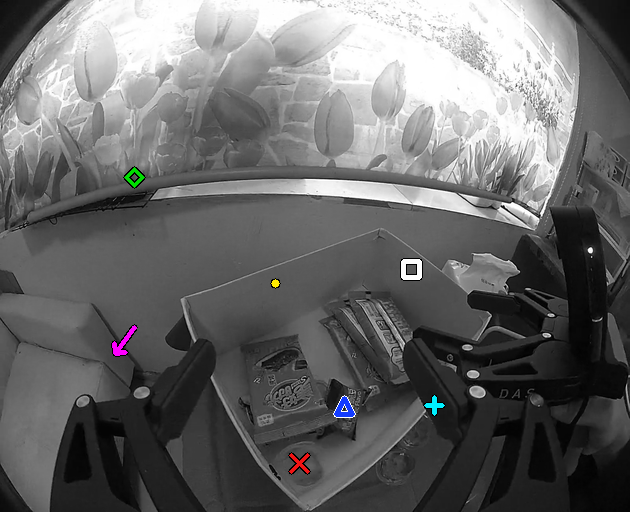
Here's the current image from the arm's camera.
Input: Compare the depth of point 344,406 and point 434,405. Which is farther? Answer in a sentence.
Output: Point 344,406 is the more distant one.
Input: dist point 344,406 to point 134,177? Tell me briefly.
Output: About 40.1 centimetres apart.
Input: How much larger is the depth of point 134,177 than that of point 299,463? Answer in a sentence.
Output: Depth difference is 7.3 centimetres.
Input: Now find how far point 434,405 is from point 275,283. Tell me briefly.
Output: Roughly 21.7 centimetres.
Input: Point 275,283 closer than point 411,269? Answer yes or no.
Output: Yes
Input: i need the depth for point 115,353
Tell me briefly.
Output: About 53.0 centimetres.
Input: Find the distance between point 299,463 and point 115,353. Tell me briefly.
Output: Just about 68.2 centimetres.
